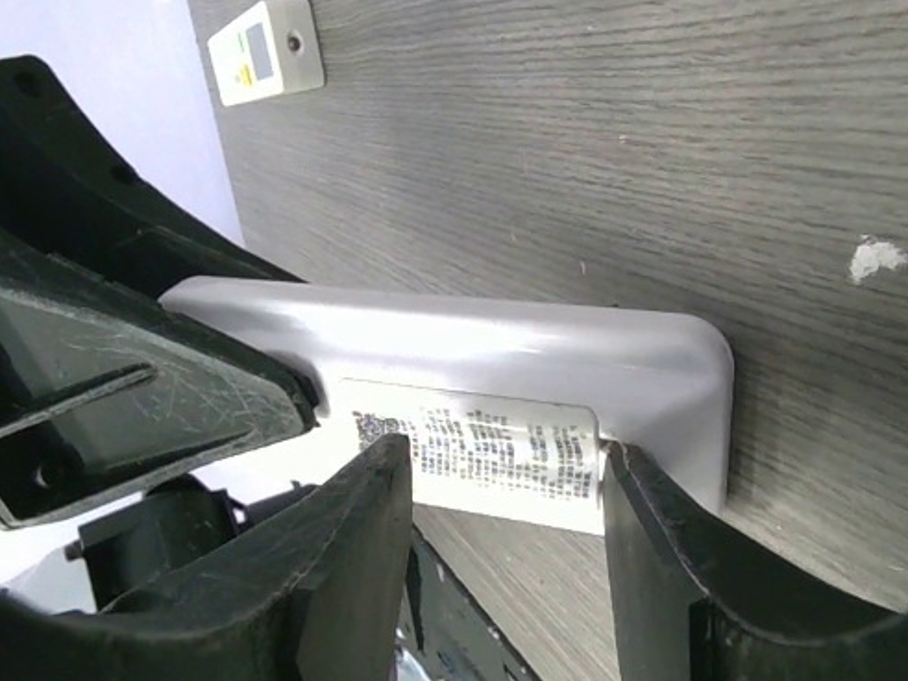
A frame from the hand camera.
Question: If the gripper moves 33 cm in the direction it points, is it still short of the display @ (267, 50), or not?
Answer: no

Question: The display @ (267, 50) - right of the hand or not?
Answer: no

